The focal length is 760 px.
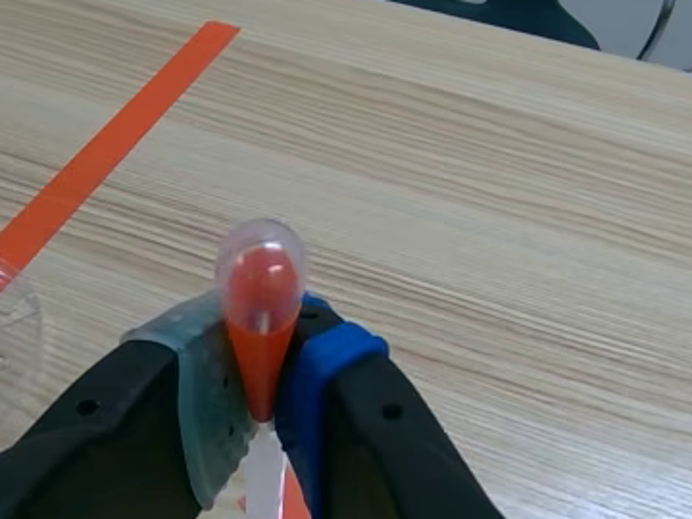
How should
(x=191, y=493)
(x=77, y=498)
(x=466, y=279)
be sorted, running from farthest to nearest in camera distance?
1. (x=466, y=279)
2. (x=191, y=493)
3. (x=77, y=498)

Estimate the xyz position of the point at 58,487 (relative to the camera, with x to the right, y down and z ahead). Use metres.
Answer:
(-0.029, 0.023, 0.073)

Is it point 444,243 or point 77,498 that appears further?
point 444,243

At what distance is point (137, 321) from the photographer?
0.881 ft

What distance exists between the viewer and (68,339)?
261mm

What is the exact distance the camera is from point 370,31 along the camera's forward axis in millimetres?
404

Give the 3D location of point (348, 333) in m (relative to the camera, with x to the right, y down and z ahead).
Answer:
(0.000, 0.010, 0.103)

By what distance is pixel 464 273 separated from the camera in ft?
0.958

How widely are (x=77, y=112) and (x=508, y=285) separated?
0.209 meters

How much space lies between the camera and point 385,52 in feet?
1.280

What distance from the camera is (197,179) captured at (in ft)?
1.050

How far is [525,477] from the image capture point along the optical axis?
9.25 inches

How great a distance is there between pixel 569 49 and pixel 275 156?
175 mm

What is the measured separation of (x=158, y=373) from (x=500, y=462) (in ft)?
0.558

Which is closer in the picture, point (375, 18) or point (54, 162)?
point (54, 162)

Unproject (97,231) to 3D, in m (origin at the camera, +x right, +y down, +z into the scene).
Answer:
(-0.098, -0.011, 0.297)

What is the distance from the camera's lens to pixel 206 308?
11.0 centimetres

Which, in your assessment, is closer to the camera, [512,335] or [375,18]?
[512,335]

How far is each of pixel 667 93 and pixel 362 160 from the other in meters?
0.164

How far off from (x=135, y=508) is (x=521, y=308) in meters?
0.213

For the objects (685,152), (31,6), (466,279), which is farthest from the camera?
(31,6)

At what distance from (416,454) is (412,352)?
18.8 cm

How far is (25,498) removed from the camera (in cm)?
6.9
